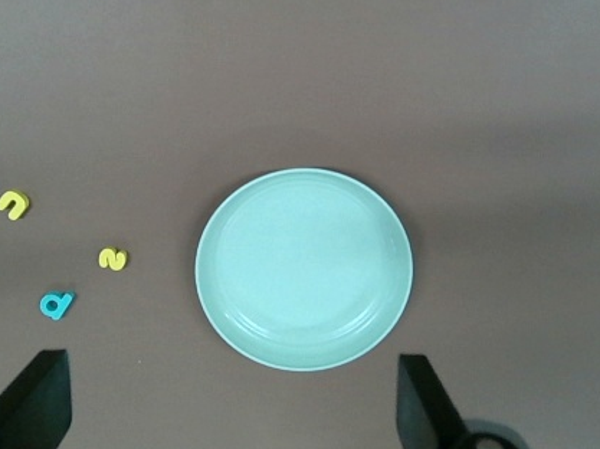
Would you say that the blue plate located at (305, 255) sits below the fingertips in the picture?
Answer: No.
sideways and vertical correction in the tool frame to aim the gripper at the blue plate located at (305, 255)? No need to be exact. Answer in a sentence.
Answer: In the gripper's own frame, pointing the fingers straight at the blue plate located at (305, 255) calls for a shift of 4 centimeters to the right and 7 centimeters down.
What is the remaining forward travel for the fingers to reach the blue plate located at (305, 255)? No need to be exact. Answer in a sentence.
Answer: Along the tool axis, the blue plate sits beyond the tool tip by 36 centimeters.
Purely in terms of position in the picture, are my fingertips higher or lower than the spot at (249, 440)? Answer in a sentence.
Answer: In the picture, the fingertips appear higher than the spot at (249, 440).
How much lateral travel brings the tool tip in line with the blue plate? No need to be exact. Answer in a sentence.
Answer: Seen from the wrist camera, the blue plate is offset from the fingertips by 4 centimeters to the right.
